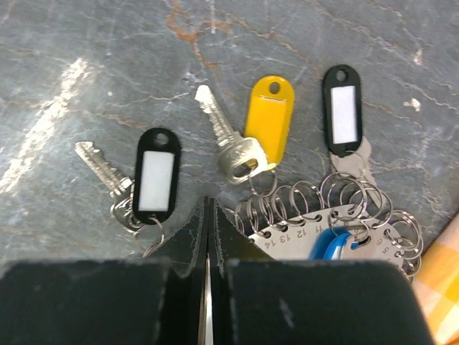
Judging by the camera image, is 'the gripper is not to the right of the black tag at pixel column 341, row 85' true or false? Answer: True.
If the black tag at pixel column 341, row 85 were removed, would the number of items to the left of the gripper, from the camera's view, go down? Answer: No.
